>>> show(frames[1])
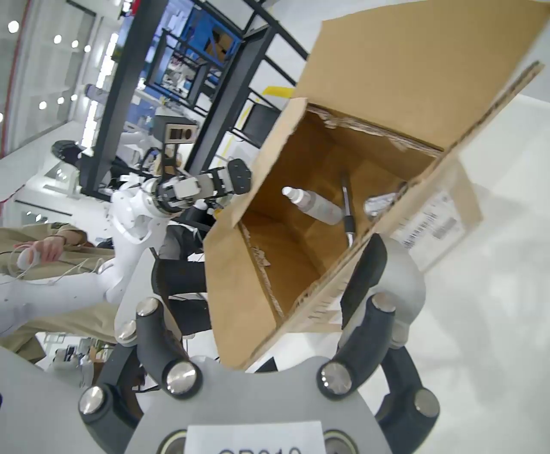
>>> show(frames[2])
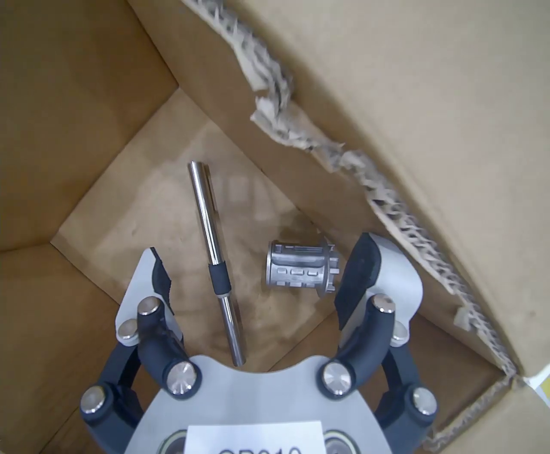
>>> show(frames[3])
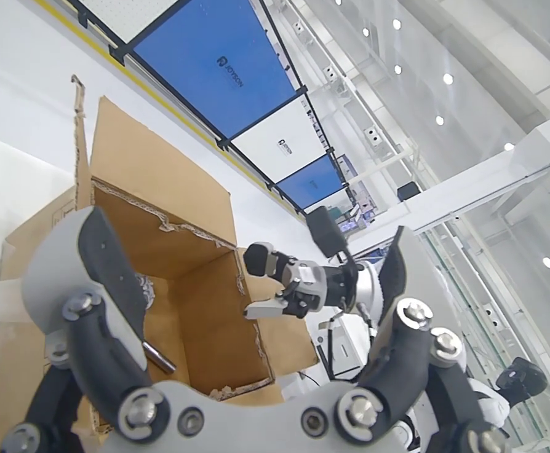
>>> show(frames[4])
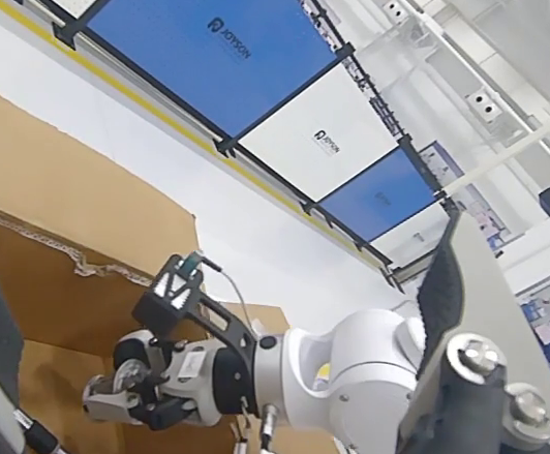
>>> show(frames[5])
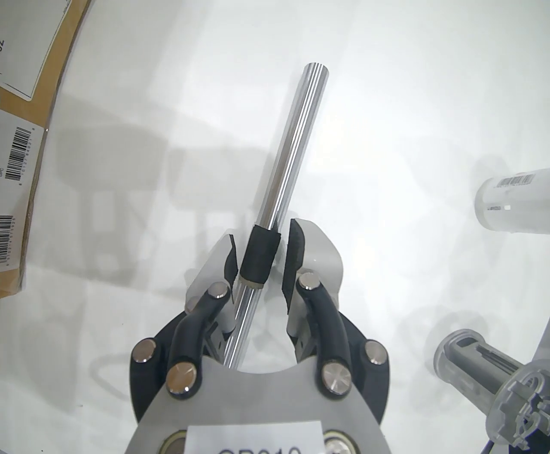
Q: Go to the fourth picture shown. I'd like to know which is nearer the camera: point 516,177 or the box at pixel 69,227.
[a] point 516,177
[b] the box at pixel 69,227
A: b
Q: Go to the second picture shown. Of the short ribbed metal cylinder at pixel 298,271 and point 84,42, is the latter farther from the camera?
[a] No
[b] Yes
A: a
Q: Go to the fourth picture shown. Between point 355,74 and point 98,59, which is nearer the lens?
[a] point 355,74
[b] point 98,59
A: b
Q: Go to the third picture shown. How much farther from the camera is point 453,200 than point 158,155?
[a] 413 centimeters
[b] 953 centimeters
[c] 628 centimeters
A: c
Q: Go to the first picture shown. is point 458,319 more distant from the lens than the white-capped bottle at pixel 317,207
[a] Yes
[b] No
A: b
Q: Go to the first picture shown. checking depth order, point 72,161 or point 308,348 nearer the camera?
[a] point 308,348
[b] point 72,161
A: a
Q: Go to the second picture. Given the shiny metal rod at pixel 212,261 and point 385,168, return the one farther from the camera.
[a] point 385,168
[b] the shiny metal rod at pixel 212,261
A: b
